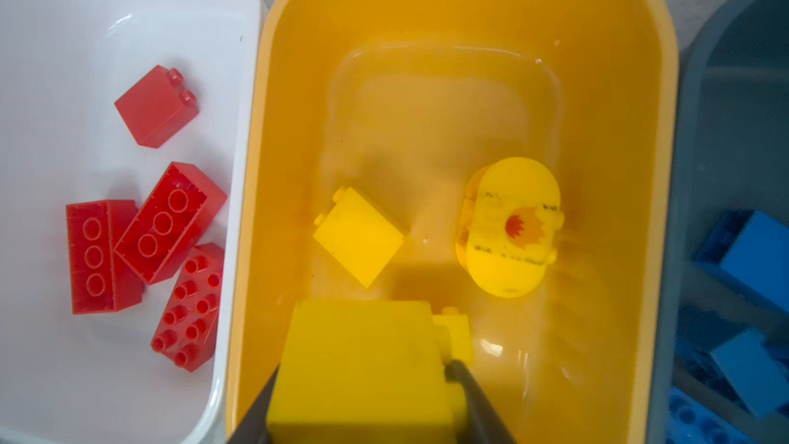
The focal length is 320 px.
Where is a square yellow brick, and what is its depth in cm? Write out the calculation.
Position in the image: (357, 233)
Endpoints: (329, 212), (387, 262)
Span in pixels = √((387 - 329)² + (262 - 212)²) = 77 px
Physical span ≈ 3.8 cm
Distance = focal length × physical span / span in pixels = 320 × 3.8 / 77 = 15.8 cm
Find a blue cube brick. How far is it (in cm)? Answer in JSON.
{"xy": [753, 252], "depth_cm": 15.4}
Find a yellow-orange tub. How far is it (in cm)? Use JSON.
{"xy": [450, 51], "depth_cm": 18.9}
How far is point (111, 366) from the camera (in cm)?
20.7
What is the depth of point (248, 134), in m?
0.141
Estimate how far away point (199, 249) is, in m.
0.196
